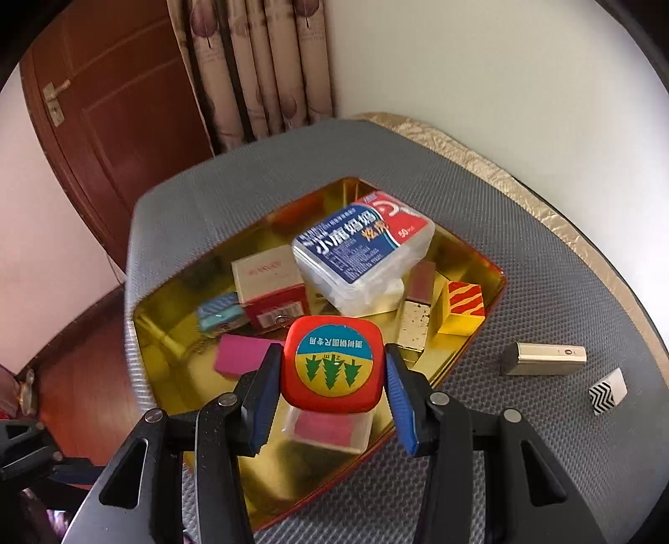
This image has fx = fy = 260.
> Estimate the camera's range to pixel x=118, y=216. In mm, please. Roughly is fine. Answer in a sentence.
Pixel x=118, y=216 sits about 638 mm away.
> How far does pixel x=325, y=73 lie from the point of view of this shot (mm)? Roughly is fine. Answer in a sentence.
It's 563 mm away.
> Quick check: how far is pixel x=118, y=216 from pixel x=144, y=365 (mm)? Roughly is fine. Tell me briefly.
Approximately 838 mm.
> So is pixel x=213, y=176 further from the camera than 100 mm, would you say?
yes
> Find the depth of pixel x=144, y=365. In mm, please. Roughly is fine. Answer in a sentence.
It's roughly 136 mm from the lens.
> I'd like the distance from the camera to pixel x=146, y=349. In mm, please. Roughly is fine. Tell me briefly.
About 155 mm.
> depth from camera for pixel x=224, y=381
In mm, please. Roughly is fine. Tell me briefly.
Somewhere near 176 mm.
